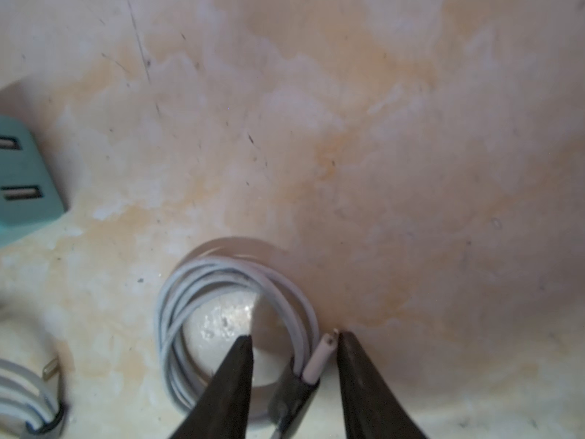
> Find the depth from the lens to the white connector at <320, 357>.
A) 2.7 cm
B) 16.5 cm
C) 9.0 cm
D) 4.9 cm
C
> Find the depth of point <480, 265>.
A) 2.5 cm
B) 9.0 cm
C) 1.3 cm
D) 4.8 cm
B
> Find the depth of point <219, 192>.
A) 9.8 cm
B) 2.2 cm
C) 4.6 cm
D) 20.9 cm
A
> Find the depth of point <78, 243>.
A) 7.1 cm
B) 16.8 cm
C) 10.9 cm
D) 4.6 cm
C
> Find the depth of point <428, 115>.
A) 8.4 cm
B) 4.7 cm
A
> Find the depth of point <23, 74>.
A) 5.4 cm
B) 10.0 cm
B
